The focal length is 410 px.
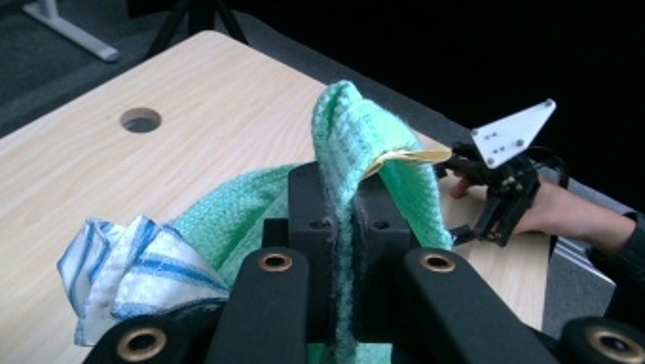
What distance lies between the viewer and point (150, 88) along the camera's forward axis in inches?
21.30

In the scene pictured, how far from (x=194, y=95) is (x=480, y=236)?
1.318 ft

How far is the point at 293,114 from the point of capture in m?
0.580

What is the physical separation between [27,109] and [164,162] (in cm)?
117.7

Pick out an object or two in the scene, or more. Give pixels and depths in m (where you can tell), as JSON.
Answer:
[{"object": "green cloth", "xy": [367, 143], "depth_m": 0.096}, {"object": "blue-and-white striped cloth", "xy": [131, 266]}]

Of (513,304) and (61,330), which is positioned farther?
(513,304)

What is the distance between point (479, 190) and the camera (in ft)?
1.888

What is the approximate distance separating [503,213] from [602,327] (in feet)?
1.418

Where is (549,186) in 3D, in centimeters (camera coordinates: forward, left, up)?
(48.8, -25.8, -0.5)

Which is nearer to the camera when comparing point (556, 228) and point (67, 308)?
point (67, 308)

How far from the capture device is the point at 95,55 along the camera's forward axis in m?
1.549

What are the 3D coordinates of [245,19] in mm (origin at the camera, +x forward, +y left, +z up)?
(1886, 362, 761)

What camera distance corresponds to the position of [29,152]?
424mm

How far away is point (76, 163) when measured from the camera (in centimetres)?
43.0

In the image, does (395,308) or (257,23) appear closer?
(395,308)

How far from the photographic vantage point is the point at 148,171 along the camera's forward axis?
0.450 m

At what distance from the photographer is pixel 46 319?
0.325 meters

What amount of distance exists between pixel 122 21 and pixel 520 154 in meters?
1.844
